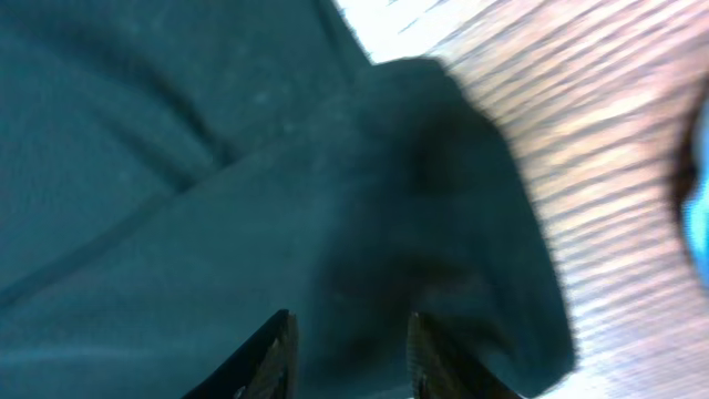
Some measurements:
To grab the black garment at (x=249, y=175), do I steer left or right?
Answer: Left
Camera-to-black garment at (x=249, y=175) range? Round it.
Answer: 16 cm
